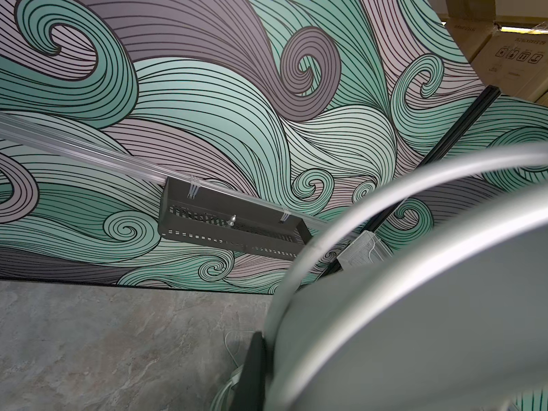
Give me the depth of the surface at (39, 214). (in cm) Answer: In camera coordinates, the surface at (39, 214) has a depth of 51.2 cm.
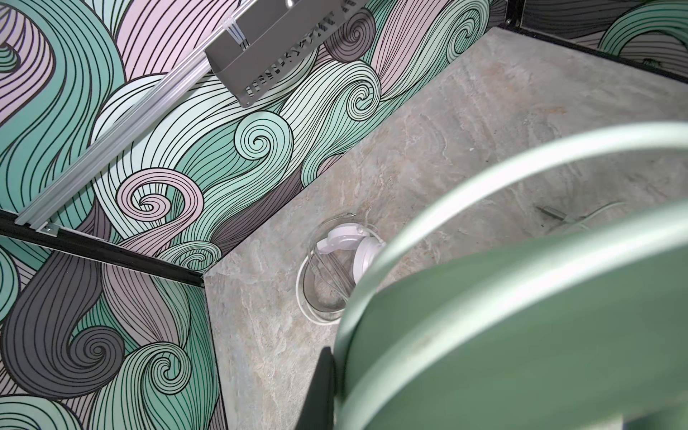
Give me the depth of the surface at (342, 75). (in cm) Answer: In camera coordinates, the surface at (342, 75) has a depth of 60.5 cm.
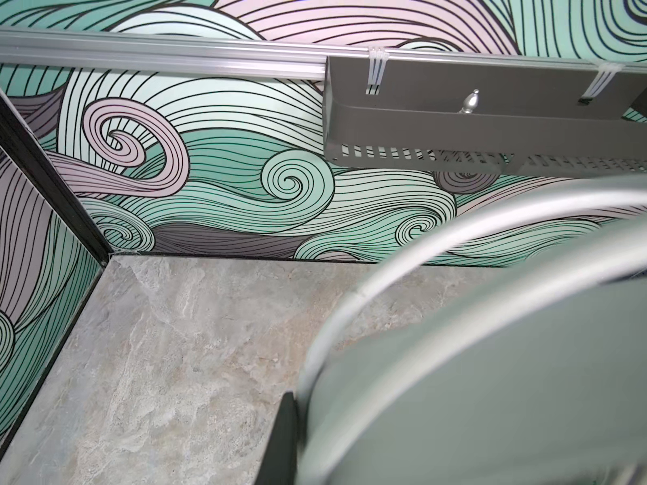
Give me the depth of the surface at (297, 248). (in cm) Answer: In camera coordinates, the surface at (297, 248) has a depth of 64.2 cm.
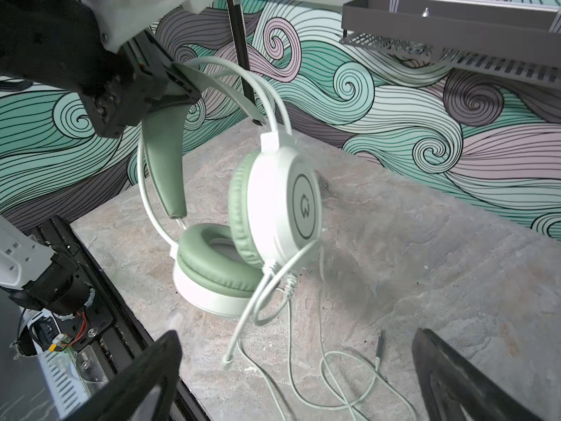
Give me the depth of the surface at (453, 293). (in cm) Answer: In camera coordinates, the surface at (453, 293) has a depth of 46.8 cm.
